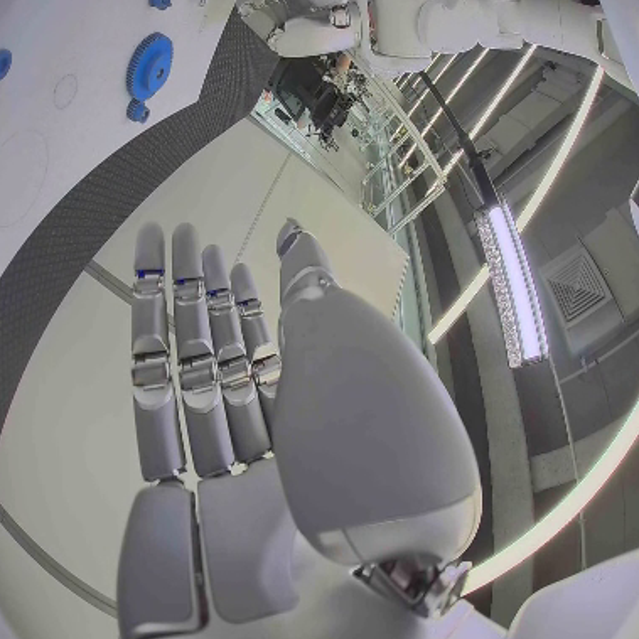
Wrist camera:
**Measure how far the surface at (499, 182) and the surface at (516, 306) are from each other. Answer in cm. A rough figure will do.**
211 cm

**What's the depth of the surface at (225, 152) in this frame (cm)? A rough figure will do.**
101 cm

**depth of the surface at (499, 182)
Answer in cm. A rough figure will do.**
170 cm

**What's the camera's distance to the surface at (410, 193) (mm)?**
3212 mm

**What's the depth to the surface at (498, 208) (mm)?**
499 mm

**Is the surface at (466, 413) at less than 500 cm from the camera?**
yes

